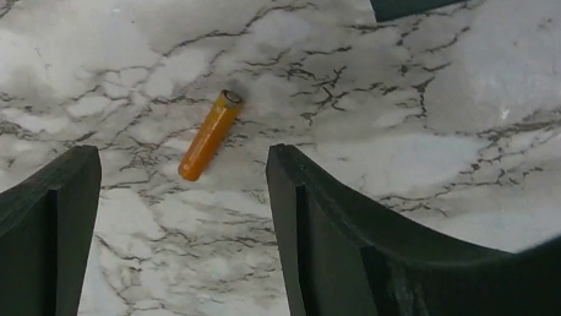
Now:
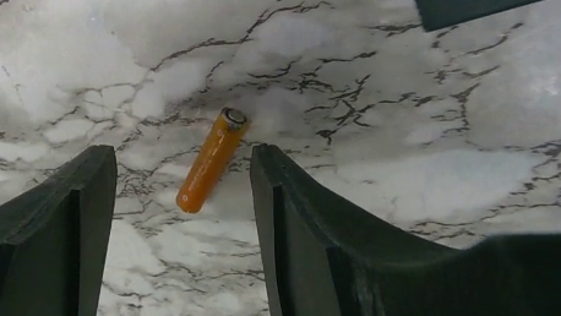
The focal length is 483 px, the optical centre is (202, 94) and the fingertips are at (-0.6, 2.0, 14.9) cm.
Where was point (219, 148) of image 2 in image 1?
[217, 125]
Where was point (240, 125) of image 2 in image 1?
[236, 105]
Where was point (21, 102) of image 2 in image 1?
[49, 79]
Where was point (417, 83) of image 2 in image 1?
[384, 75]
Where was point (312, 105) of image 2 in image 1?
[297, 91]
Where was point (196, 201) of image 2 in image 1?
[195, 172]
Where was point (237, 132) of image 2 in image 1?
[233, 112]
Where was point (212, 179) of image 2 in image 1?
[209, 153]
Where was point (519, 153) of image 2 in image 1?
[467, 138]
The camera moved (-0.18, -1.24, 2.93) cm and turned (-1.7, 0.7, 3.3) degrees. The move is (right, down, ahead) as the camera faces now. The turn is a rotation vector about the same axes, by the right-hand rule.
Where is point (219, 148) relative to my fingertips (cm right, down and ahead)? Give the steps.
In image 1: (217, 125)
Lens distortion: small
Without the rotation = (217, 125) rotated by (1.7, -0.7, -3.3) degrees = (212, 110)
Shift in y = 110 - 148 = -38 px
Pixels from centre = 110 - 94 = 16 px
Depth = (focal length * move down - pixels from centre * move ahead) / shift = (483 * (-1.24) - 16 * 2.93) / (-38) = (-598.92 - 46.88) / (-38) = -645.8 / (-38) = 17.0 cm
Right of the camera = (x - centre x) * depth / focal length = (219 - 202) * 17.0 / 483 = 0.6 cm
Down from the camera = (y - centre y) * depth / focal length = (148 - 94) * 17.0 / 483 = 1.9 cm
From the fingertips = (right, down, depth) - fingertips = (0.6, 1.9, 17.0) - (-0.6, 2.0, 14.9) = (1.2, -0.1, 2.1) cm
Between the fingers? maybe
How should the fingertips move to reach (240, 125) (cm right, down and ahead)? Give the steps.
In image 1: (236, 105)
Lens distortion: small
Without the rotation = (236, 105) rotated by (1.7, -0.7, -3.3) degrees = (230, 89)
Shift in y = 89 - 125 = -36 px
Pixels from centre = 89 - 94 = -5 px
Depth = (focal length * move down - pixels from centre * move ahead) / shift = (483 * (-1.24) - (-5) * 2.93) / (-36) = (-598.92 - (-14.65)) / (-36) = -584.27 / (-36) = 16.2 cm
Right of the camera = (x - centre x) * depth / focal length = (240 - 202) * 16.2 / 483 = 1.3 cm
Down from the camera = (y - centre y) * depth / focal length = (125 - 94) * 16.2 / 483 = 1.0 cm
From the fingertips = (right, down, depth) - fingertips = (1.3, 1.0, 16.2) - (-0.6, 2.0, 14.9) = (1.9, -1.0, 1.3) cm
Between the fingers? no
